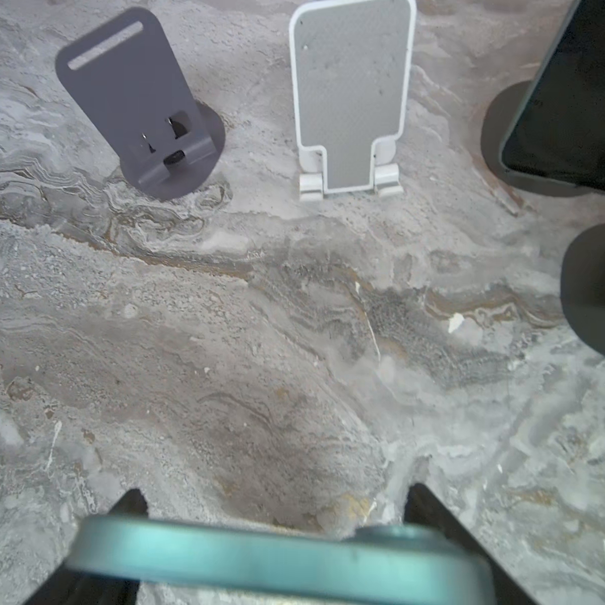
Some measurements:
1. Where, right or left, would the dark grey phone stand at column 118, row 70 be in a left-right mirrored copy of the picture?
right
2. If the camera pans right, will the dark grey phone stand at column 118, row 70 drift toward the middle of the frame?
no
